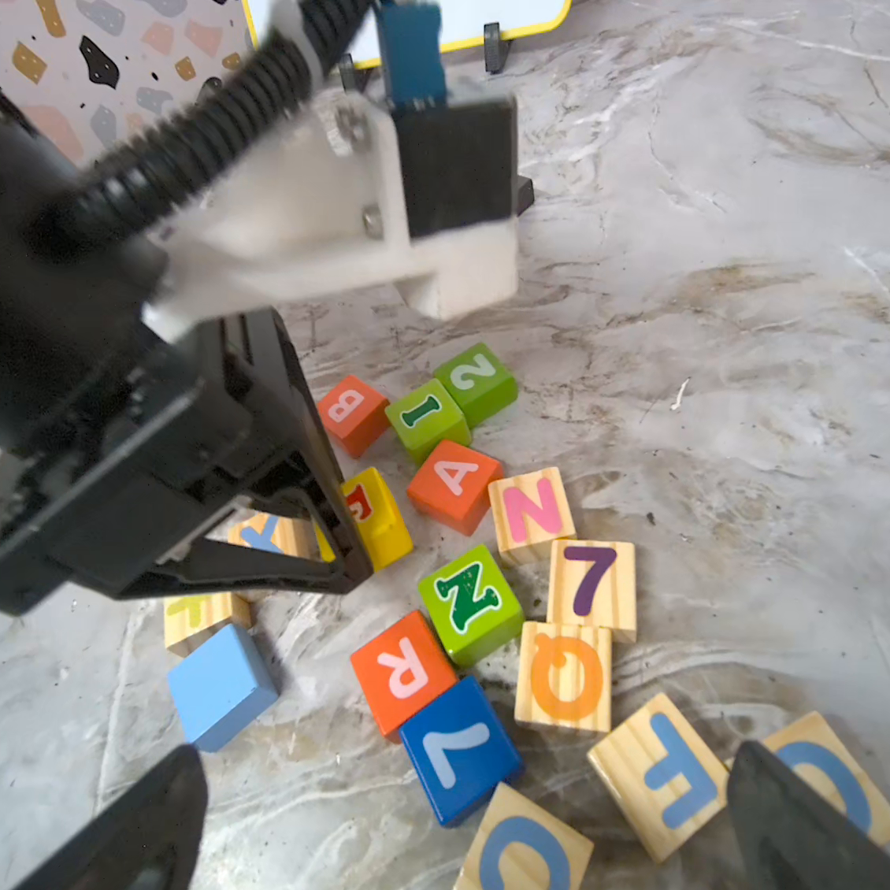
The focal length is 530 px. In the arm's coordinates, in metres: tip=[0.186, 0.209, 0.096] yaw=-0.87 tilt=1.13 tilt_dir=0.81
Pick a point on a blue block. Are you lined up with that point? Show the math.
Blue block: at (461, 750)
Where the gripper would land if lowered straight down: (526, 820)
Gap right in the image ≈ -0.019 m
Gap up in the image ≈ 0.018 m
Image right, in the arm's axes = (cos(yaw), sin(yaw)) = (cos(-0.87), sin(-0.87)) = (0.645, -0.764)
Image up, in the arm's axes = (-sin(yaw), cos(yaw)) = (0.764, 0.645)
Move = gap right * image right + gap up * image up = -0.019 * (0.645, -0.764) + 0.018 * (0.764, 0.645) = (0.001, 0.026) m
Goal = tip + move = (0.186, 0.209) + (0.001, 0.026) = (0.187, 0.235) m
Length of the move = sqrt(0.001^2 + 0.026^2) = 0.026 m
Lined up (within 0.02 m)? 0.026 >= 0.02, so no
